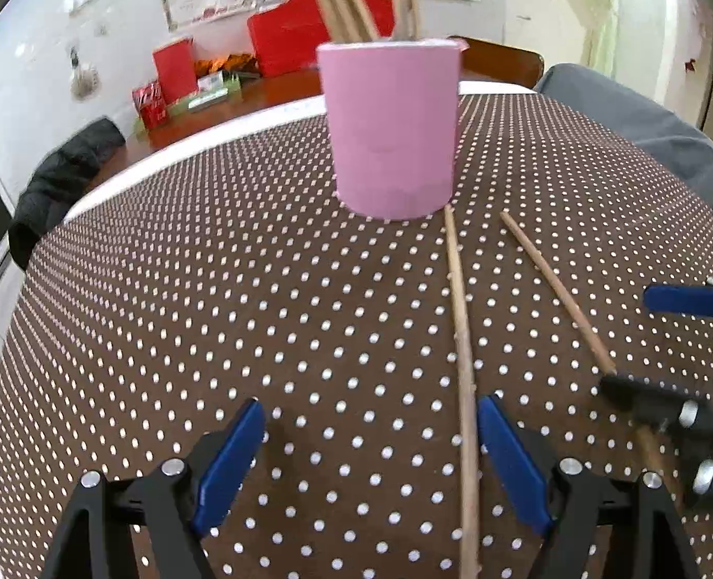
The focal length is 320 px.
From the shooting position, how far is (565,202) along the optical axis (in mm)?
200

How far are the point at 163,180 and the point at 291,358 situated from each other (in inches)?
11.41

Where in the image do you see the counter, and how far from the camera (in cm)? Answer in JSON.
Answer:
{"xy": [211, 281], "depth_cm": 17.5}

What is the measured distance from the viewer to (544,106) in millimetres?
379

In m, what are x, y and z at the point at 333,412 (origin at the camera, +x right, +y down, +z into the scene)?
(-0.009, 0.048, 0.119)

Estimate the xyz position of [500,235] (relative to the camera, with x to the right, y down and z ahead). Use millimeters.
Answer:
(87, -34, 178)

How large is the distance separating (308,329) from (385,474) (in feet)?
0.242

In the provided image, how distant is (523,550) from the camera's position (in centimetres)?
7.3

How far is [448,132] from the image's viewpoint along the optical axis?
0.162 meters

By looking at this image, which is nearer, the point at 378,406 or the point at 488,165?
the point at 378,406

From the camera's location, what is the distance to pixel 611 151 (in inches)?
10.86

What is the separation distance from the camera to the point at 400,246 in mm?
178

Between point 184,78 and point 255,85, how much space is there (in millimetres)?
245

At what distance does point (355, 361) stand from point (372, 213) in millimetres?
100

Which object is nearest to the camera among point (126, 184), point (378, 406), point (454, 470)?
point (454, 470)

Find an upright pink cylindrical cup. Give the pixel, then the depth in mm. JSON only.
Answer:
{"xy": [391, 131], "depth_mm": 152}

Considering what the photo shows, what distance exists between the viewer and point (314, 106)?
38.3cm

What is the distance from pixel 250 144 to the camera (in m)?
0.314

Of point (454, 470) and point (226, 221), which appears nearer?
point (454, 470)
